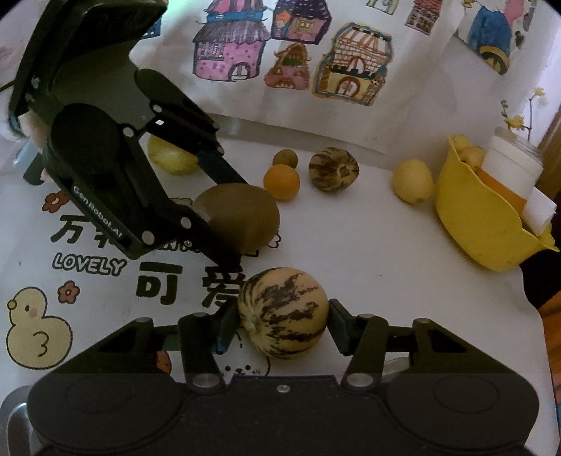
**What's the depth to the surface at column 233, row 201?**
Its depth is about 169 millimeters.

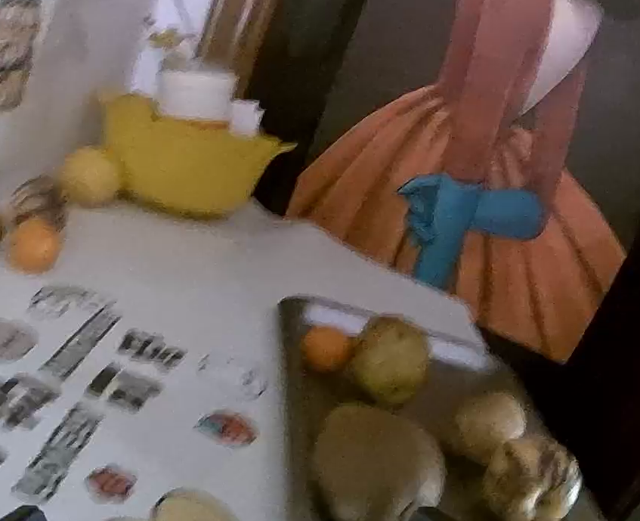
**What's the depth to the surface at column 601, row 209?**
Its depth is about 922 millimeters.

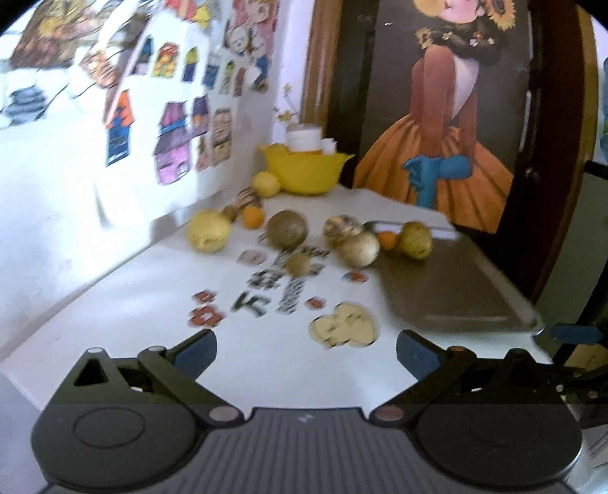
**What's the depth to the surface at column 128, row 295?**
Its depth is about 236 millimeters.

